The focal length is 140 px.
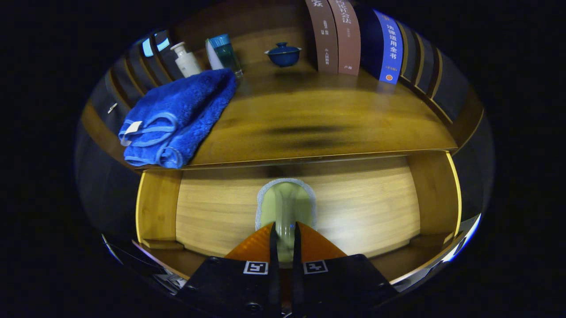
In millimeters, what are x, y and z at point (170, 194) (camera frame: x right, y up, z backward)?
(-240, -70, -224)

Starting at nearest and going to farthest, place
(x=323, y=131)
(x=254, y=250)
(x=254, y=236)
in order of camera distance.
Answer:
1. (x=254, y=250)
2. (x=254, y=236)
3. (x=323, y=131)

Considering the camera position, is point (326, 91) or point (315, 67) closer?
point (326, 91)

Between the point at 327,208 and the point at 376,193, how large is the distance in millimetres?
83

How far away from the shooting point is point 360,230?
0.559ft

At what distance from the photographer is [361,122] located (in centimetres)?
13.3

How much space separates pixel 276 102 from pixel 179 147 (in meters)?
0.128

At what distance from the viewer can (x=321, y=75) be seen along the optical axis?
0.634ft

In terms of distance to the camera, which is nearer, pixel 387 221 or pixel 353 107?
pixel 353 107

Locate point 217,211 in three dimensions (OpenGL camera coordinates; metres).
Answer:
(-0.118, -0.092, -0.216)

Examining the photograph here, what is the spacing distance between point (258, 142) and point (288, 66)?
0.733 feet

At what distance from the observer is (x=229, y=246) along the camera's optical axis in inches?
7.29

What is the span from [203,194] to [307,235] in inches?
8.48

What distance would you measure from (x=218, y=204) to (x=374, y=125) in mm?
263

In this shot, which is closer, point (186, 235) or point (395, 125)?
point (395, 125)

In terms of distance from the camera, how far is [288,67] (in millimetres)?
223

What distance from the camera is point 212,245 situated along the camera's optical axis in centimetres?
18.9

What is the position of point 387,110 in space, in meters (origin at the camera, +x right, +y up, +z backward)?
(0.128, 0.079, -0.137)

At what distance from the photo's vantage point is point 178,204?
234 mm

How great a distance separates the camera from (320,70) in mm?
193

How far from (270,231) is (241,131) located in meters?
0.119

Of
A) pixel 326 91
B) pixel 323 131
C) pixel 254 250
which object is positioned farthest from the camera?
pixel 326 91

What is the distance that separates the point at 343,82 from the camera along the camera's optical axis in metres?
0.176
